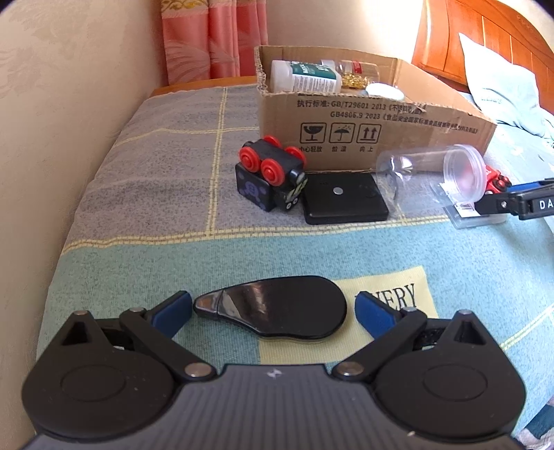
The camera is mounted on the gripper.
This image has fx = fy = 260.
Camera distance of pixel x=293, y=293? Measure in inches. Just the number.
5.5
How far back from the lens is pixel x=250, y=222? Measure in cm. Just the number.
18.7
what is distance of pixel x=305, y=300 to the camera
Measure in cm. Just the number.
13.9
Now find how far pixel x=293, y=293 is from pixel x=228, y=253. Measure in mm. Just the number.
56
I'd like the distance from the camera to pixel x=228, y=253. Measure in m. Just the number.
0.173
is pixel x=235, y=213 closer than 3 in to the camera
No.
